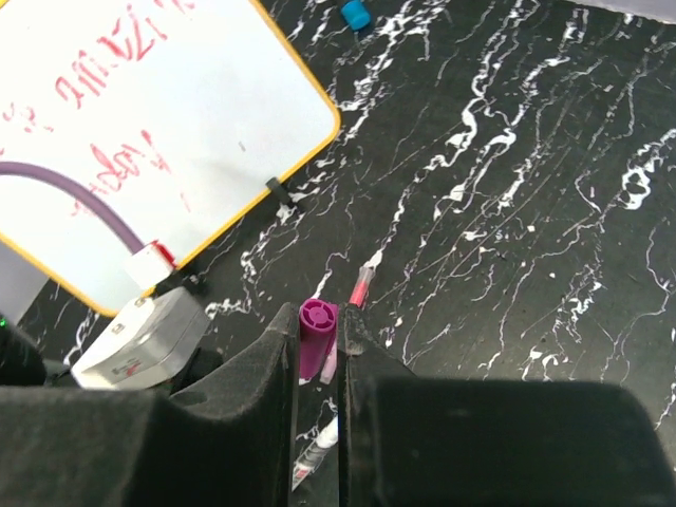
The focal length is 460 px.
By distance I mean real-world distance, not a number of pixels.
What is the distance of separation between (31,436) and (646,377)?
43.7 cm

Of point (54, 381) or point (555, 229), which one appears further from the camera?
point (555, 229)

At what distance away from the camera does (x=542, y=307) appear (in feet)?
1.329

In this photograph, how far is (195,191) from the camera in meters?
0.490

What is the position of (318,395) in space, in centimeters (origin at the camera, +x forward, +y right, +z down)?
(44.4, -1.9, 13.8)

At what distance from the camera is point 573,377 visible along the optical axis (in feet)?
1.245

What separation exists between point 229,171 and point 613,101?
1.290 feet

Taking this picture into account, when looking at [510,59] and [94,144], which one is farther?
[510,59]

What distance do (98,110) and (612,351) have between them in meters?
0.510

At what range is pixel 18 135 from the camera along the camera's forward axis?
0.429m

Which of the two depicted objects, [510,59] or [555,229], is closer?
[555,229]

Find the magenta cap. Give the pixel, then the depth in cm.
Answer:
[315,335], 14.5 cm

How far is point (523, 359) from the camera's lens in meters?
0.396

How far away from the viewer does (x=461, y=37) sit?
20.59 inches

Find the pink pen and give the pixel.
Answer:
(360, 286)

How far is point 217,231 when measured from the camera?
20.20 inches

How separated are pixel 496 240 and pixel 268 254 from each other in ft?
0.793

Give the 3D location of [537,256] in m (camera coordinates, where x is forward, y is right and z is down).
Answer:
(0.420, 0.184, 0.003)

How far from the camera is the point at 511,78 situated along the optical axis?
0.486 meters
